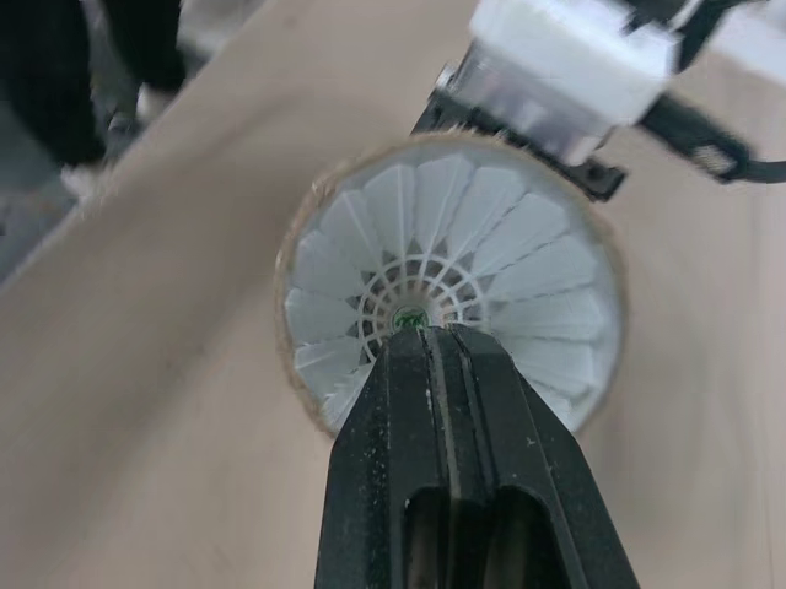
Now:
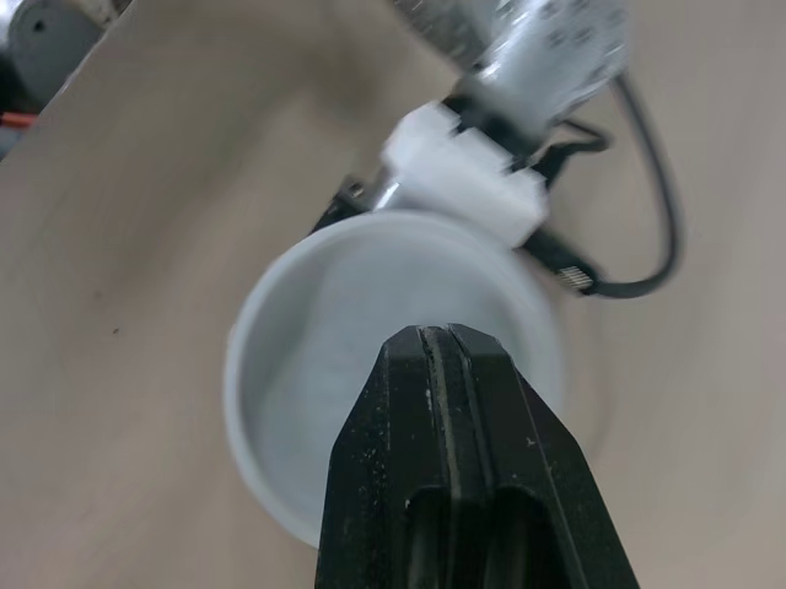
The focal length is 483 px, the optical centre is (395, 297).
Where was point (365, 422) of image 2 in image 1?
on the gripper
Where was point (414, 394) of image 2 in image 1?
on the gripper
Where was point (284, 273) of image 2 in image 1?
moved
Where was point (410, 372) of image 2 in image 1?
on the gripper
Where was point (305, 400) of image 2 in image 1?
out of view
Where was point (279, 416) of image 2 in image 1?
out of view
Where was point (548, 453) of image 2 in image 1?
on the gripper
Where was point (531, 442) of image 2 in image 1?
on the gripper
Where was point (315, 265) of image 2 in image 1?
moved
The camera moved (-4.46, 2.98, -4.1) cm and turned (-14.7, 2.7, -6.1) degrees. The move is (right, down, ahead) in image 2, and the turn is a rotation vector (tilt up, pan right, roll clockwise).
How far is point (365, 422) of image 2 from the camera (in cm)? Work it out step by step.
Match in image 1: it moves with the camera, so can't triangulate
Estimated depth ≈ 6.7 cm
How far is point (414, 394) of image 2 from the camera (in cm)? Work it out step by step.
Match in image 1: it moves with the camera, so can't triangulate
Estimated depth ≈ 6.7 cm
